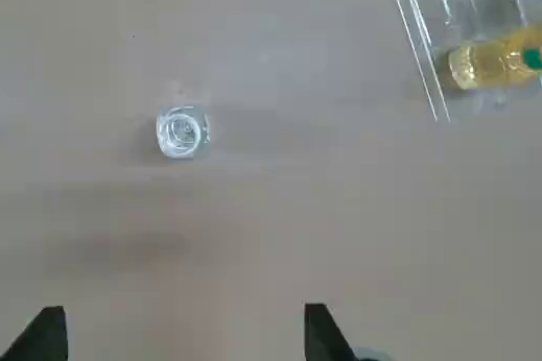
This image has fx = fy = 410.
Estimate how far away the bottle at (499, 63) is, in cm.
52.3
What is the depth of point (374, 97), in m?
0.588
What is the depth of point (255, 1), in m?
0.571
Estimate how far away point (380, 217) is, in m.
0.611
